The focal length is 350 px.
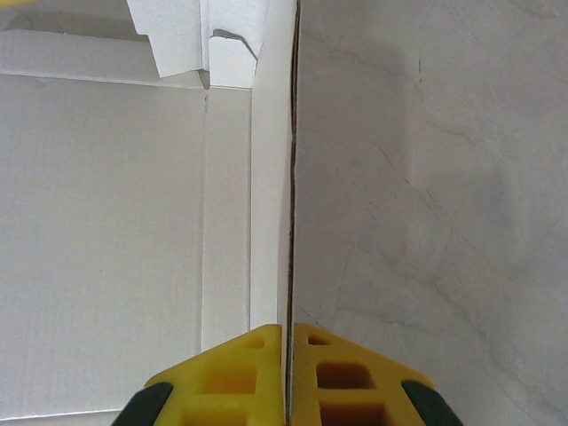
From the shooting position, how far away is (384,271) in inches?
8.97

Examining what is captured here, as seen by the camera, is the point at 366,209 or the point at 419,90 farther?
the point at 419,90

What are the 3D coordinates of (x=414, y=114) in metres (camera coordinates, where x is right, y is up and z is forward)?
(0.096, 0.072, 0.249)

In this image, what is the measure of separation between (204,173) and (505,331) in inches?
9.01

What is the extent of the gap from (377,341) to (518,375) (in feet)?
0.35

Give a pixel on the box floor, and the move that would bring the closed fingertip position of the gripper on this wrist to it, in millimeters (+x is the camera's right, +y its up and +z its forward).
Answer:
[106,240], offset (-101, 20, 106)

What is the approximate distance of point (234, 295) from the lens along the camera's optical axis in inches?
8.19

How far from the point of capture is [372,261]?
0.23 meters

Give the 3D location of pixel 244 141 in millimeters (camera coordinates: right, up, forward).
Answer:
(-23, 46, 222)

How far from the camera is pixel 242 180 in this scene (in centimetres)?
21.9

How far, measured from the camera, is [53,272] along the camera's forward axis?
191mm

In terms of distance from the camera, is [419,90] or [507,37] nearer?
[419,90]

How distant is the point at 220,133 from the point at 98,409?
0.560 feet

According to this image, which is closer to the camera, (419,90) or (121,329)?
(121,329)

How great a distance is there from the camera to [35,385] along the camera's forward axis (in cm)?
18.2

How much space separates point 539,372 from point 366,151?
19.3 cm

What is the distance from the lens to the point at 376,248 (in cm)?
22.9

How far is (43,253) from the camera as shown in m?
0.19
